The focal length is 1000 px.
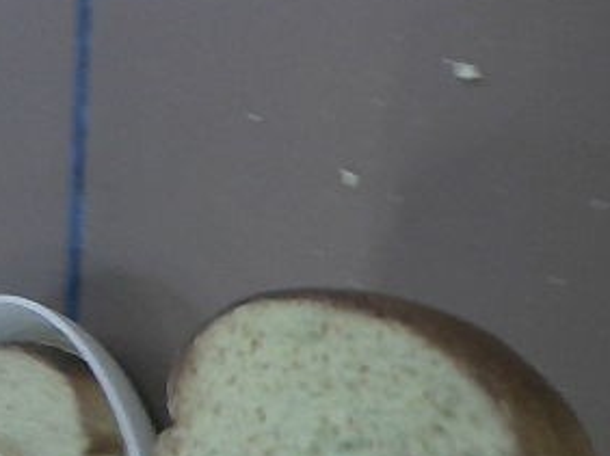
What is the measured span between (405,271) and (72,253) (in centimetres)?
18.6

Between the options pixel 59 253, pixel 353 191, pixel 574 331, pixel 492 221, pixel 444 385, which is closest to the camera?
pixel 444 385

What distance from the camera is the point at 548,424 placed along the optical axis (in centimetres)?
14.4

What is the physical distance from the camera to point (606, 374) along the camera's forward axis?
272 millimetres

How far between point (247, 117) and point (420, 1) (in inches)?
3.42

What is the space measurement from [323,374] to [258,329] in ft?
0.051

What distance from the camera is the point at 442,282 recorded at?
1.022 feet

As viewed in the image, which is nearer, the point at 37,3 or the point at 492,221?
the point at 492,221

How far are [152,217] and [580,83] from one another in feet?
0.647

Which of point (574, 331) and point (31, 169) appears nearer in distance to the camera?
point (574, 331)

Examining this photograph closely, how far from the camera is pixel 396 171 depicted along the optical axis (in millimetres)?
326

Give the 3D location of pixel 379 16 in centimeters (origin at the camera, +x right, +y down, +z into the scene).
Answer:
(2.5, -7.0, 33.2)

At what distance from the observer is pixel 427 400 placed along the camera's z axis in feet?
0.478

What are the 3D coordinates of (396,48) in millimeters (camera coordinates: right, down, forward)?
(30, -59, 327)

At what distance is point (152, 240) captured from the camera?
41.4 cm

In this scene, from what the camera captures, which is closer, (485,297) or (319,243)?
(485,297)

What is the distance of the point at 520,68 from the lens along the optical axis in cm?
29.3

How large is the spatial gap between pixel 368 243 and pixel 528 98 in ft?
0.248

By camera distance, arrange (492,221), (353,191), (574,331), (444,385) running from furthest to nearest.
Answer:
(353,191) → (492,221) → (574,331) → (444,385)

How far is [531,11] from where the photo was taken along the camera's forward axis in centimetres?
29.1

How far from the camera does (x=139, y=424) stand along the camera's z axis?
15.17 inches

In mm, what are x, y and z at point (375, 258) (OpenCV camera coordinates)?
(23, 10, 331)
